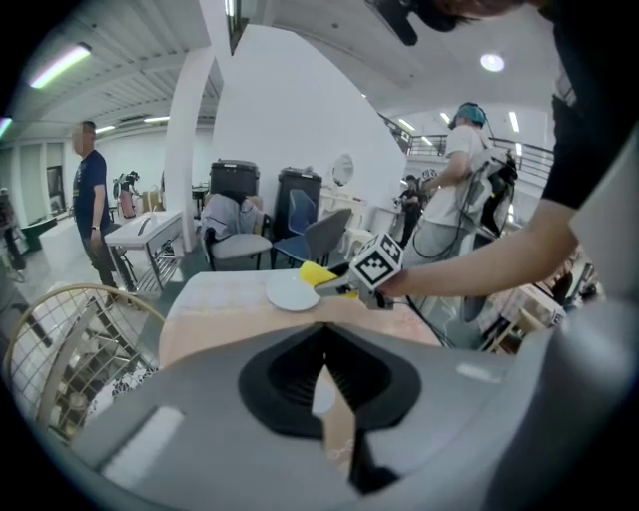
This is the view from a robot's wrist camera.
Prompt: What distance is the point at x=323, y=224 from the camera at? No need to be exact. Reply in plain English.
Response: 3 ft, roughly.

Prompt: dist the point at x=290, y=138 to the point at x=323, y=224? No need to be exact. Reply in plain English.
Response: That's roughly 7 ft.

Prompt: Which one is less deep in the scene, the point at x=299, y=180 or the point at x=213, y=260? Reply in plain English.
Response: It's the point at x=213, y=260.

